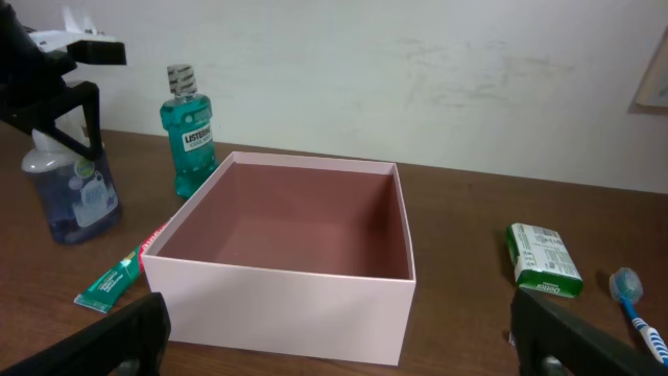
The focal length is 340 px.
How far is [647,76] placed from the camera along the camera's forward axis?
1.565 feet

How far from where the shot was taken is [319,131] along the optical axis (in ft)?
2.066

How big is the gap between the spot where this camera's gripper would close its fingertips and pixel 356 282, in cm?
13.3

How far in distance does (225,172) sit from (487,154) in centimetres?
44.3

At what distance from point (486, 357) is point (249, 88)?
1.780ft

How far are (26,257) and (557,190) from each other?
72.9cm

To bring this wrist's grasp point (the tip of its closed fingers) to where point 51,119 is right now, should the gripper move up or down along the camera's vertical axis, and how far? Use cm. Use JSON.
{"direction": "up", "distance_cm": 9.4}

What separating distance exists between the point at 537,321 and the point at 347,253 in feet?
1.022

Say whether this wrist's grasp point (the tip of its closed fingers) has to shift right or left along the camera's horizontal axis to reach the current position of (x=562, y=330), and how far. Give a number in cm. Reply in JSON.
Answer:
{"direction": "right", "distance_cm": 5.1}

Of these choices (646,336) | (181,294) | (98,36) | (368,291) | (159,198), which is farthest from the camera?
(159,198)

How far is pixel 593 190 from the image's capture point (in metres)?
0.555

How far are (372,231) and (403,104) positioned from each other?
0.255 metres

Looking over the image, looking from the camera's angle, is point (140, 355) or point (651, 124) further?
point (651, 124)

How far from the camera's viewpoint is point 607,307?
0.331 m

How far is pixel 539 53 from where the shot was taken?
0.496m

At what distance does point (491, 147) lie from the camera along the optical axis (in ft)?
1.894

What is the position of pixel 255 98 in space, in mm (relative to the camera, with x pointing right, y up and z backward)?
(-140, 162, -625)

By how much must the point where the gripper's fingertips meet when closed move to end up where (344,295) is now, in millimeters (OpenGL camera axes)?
(10, -39, -136)

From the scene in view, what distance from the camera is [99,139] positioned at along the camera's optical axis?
35.2cm

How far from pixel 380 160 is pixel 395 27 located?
8.94 inches

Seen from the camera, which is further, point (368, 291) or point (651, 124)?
point (651, 124)

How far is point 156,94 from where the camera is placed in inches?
26.02

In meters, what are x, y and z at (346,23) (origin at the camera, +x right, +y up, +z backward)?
(0.024, 0.258, -0.533)

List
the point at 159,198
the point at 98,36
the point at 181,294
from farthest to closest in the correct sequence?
the point at 159,198, the point at 98,36, the point at 181,294

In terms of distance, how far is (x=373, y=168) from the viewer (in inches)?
15.43

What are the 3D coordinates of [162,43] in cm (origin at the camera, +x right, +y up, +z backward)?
(-30.5, 26.0, -60.9)
